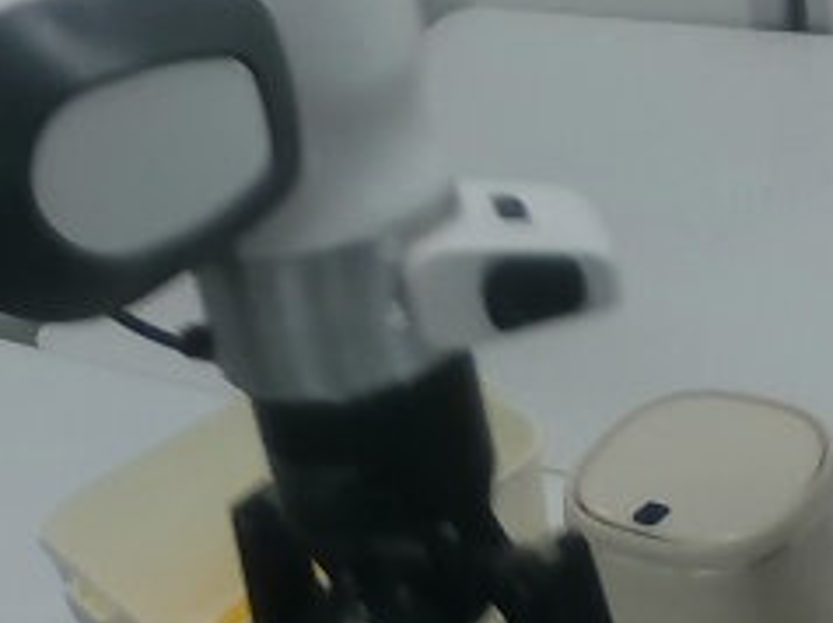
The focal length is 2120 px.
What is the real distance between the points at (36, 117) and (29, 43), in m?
0.020
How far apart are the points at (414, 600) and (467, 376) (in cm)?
7.7
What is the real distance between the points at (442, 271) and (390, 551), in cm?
11.2
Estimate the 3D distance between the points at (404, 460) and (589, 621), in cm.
8.0
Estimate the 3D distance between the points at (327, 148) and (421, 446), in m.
0.103
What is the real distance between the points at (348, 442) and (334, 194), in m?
0.082
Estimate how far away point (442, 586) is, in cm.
68.9
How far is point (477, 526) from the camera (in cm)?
67.9
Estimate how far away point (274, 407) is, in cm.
67.1
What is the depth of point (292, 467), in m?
0.668
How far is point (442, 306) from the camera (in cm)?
63.5
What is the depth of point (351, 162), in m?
0.614
